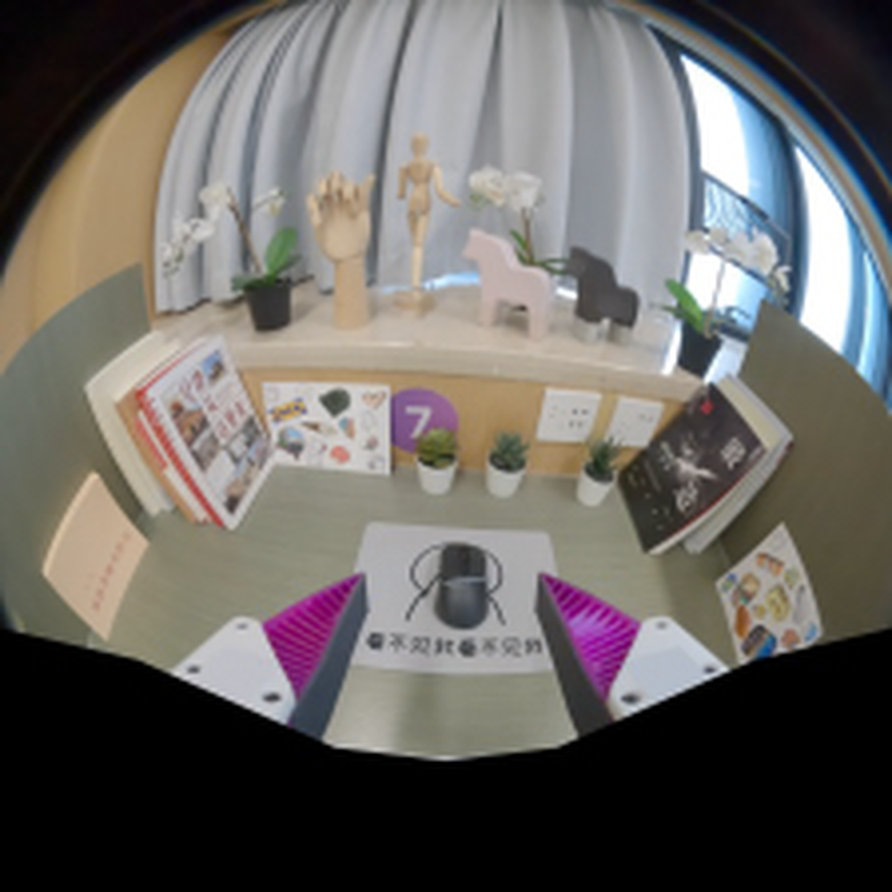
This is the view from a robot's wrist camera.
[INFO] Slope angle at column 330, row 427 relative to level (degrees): 79
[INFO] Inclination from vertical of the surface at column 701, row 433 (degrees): 25
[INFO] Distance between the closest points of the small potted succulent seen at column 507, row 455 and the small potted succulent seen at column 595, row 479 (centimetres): 8.7
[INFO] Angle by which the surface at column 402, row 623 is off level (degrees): 0
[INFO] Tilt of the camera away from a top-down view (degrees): 52
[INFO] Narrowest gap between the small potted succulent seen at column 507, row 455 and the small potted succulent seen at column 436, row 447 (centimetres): 4.5
